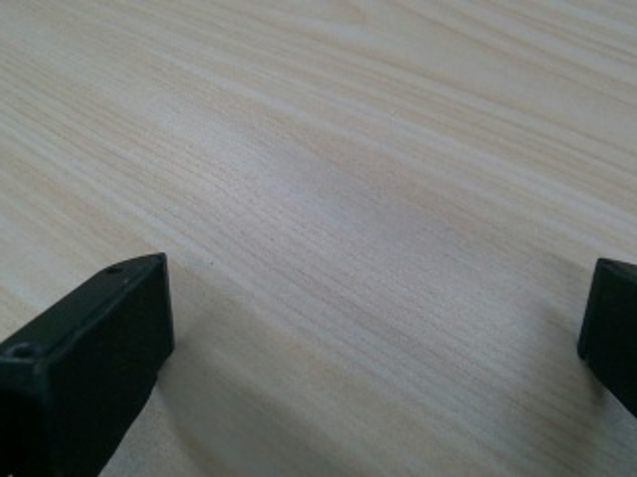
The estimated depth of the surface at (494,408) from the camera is 3.6 inches.
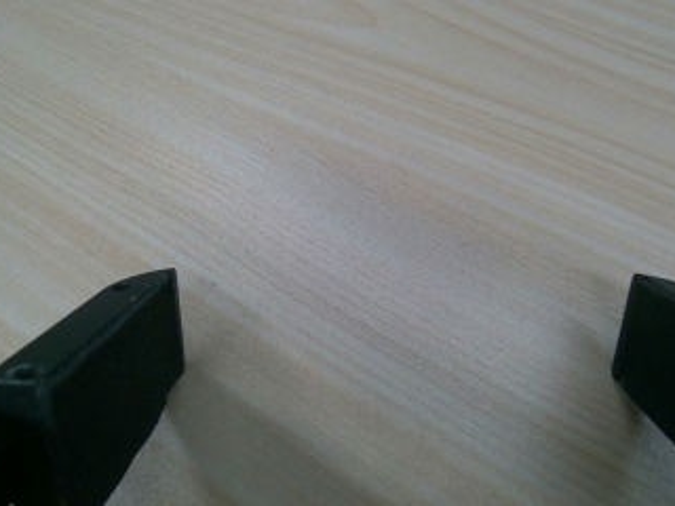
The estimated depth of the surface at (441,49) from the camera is 5.6 inches.
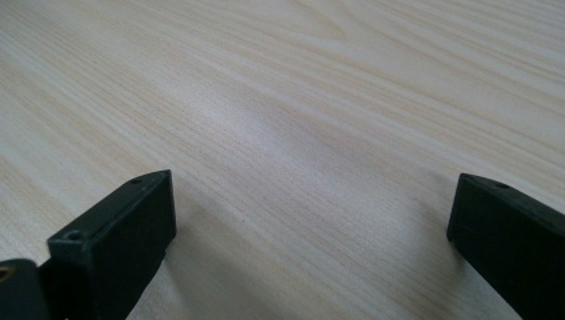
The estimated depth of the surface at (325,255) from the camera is 3.8 inches.
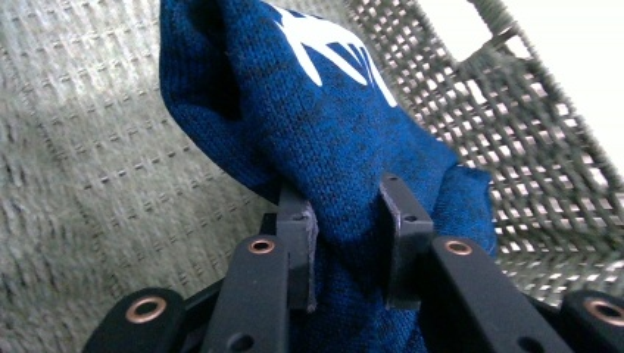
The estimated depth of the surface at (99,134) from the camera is 8.2 inches.
